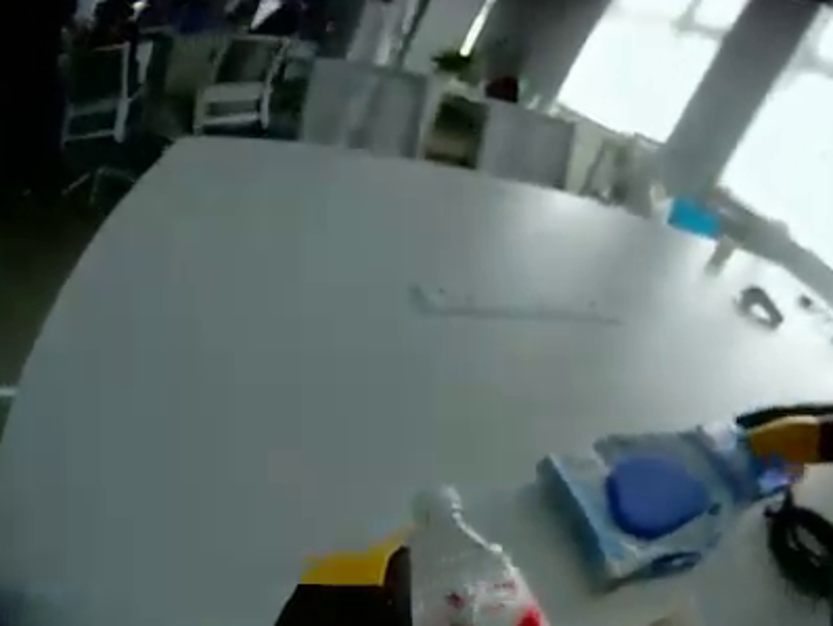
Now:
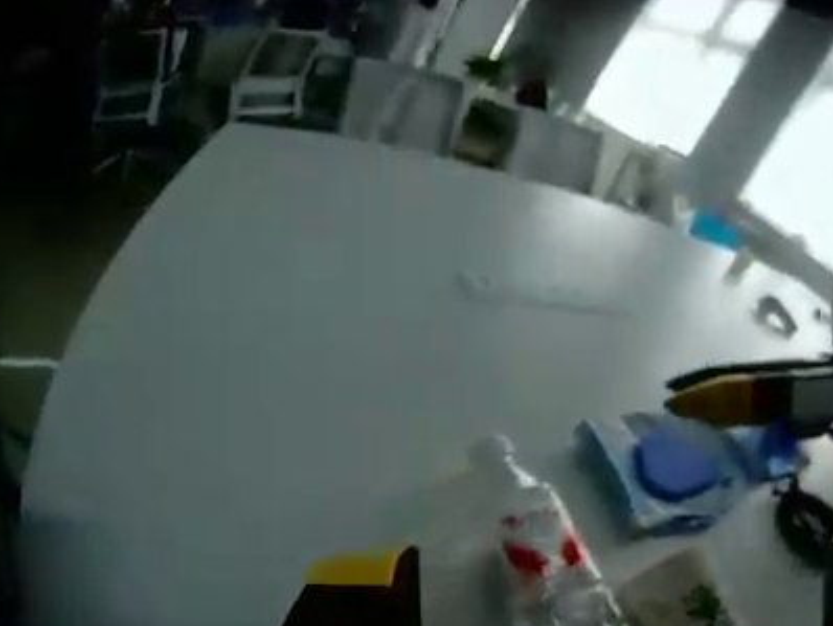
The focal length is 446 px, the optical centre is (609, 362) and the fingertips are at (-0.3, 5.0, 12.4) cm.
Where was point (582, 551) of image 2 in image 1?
out of view
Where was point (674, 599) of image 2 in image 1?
out of view
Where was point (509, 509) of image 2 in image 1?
[456, 583]
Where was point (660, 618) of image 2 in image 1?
out of view
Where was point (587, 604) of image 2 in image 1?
out of view
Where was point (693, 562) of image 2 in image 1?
[676, 625]
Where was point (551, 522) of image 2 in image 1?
[504, 598]
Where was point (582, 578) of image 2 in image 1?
out of view
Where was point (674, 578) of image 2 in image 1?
out of view
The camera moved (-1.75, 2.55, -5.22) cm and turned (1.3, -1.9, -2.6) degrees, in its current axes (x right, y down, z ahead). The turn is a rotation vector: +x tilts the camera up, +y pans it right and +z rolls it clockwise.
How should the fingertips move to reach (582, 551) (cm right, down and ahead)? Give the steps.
Match in image 1: out of view, so can't triangulate
Estimated depth ~ 24.1 cm
Right of the camera ~ -1.6 cm
Down from the camera ~ 10.9 cm
Offset = (right, down, depth) - fingertips = (-1.6, 10.9, 24.1) - (-0.3, 5.0, 12.4) = (-1.3, 5.9, 11.7) cm
Between the fingers? no
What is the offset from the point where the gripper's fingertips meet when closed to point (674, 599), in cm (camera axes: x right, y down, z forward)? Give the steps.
Match in image 1: out of view, so can't triangulate
Estimated depth ~ 24.1 cm
Right of the camera ~ 4.0 cm
Down from the camera ~ 14.4 cm
Offset = (right, down, depth) - fingertips = (4.0, 14.4, 24.1) - (-0.3, 5.0, 12.4) = (4.3, 9.4, 11.7) cm
Between the fingers? no
